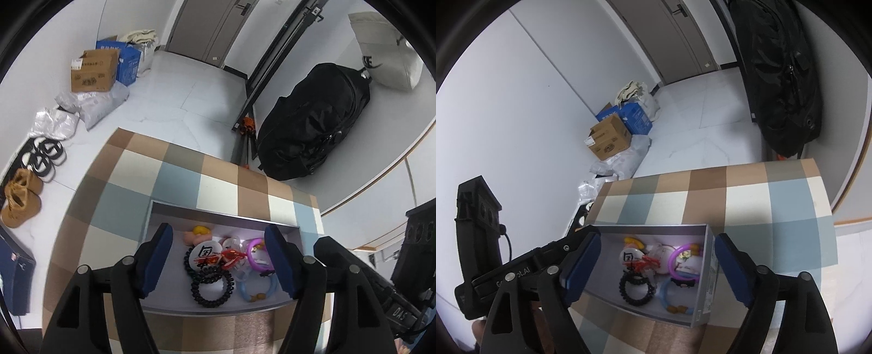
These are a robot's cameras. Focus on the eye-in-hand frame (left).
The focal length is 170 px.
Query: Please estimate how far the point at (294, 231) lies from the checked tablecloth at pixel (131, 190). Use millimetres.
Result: 222 millimetres
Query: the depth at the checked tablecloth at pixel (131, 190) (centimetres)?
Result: 19.8 centimetres
